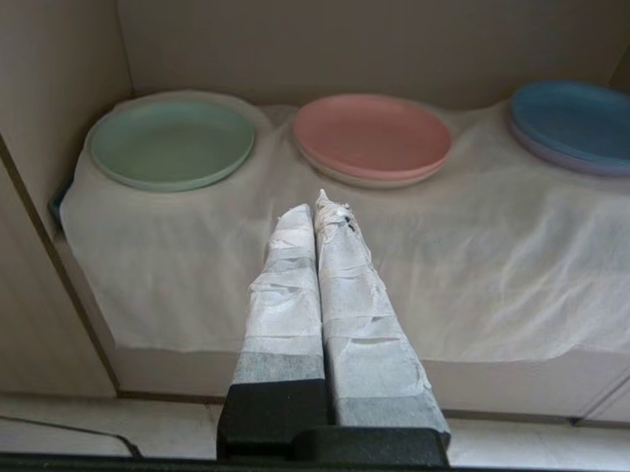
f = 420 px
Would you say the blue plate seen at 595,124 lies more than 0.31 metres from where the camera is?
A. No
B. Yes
B.
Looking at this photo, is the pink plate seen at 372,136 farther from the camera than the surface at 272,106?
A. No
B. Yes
A.
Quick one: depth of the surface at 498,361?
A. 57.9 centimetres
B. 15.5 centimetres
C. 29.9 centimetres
A.
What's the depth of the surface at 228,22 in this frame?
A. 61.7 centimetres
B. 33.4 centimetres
A.
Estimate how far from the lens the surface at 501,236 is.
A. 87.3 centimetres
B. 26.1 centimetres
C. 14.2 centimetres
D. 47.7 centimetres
D.
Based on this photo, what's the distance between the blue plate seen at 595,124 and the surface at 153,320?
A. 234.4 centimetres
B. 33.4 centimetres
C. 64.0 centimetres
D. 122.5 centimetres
C.
